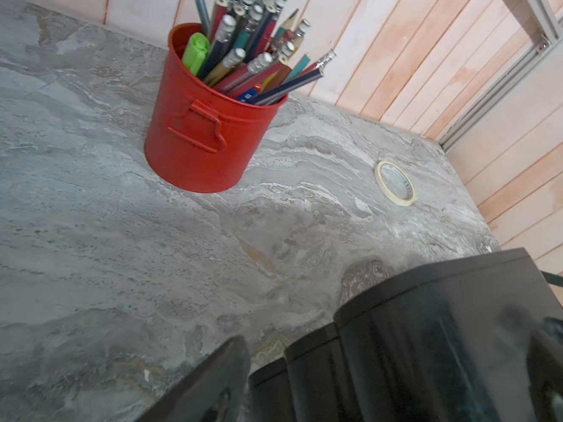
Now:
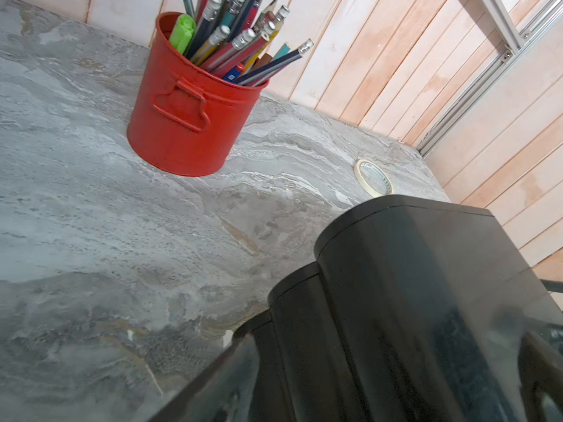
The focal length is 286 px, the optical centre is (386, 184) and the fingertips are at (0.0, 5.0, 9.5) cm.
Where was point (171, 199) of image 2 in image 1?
[188, 220]
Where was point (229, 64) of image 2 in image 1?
[245, 86]
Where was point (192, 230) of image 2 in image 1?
[210, 253]
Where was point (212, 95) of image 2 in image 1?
[227, 116]
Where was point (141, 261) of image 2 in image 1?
[158, 292]
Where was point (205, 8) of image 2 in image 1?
[218, 29]
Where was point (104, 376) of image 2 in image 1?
out of view
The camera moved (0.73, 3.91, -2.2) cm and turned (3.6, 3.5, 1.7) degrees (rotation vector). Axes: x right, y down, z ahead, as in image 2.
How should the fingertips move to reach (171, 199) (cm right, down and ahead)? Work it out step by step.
Match in image 1: (188, 220)
Lens distortion: small
Corrected for the turn = (188, 220) rotated by (-3.6, -3.5, -1.7) degrees = (160, 247)
Shift in y = 247 − 199 = 48 px
Pixels from centre = 247 − 184 = 63 px
Depth = (focal length × move down − pixels from centre × move ahead) / shift = (286 × 3.91 − 63 × (-2.2)) / 48 = (1118.26 − (-138.6)) / 48 = 1256.86 / 48 = 26.2 cm
Right of the camera = (x − centre x) × depth / focal length = (171 − 386) × 26.2 / 286 = -19.7 cm
Down from the camera = (y − centre y) × depth / focal length = (199 − 184) × 26.2 / 286 = 1.4 cm
From the fingertips = (right, down, depth) − fingertips = (-19.7, 1.4, 26.2) − (0.0, 5.0, 9.5) = (-19.7, -3.6, 16.7) cm
If I closed now, would that point be between the fingertips? no
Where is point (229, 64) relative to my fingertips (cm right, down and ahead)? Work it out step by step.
Match in image 1: (245, 86)
Lens distortion: small
Corrected for the turn = (245, 86) rotated by (-3.6, -3.5, -1.7) degrees = (223, 107)
Shift in y = 107 − 64 = 43 px
Pixels from centre = 107 − 184 = -77 px
Depth = (focal length × move down − pixels from centre × move ahead) / shift = (286 × 3.91 − (-77) × (-2.2)) / 43 = (1118.26 − 169.4) / 43 = 948.86 / 43 = 22.1 cm
Right of the camera ≈ -12.1 cm
Down from the camera ≈ -8.7 cm
From the fingertips = (right, down, depth) − fingertips = (-12.1, -8.7, 22.1) − (0.0, 5.0, 9.5) = (-12.1, -13.7, 12.6) cm
If I closed now, would that point be between the fingertips? no
